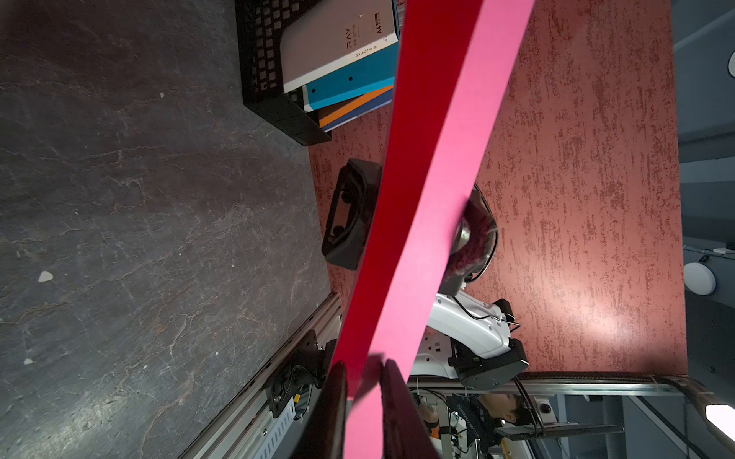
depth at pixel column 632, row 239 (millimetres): 671
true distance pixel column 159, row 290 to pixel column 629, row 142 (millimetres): 1015
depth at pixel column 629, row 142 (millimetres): 649
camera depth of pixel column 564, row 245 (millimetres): 706
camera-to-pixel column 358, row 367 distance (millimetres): 98
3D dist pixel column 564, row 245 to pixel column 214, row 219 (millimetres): 842
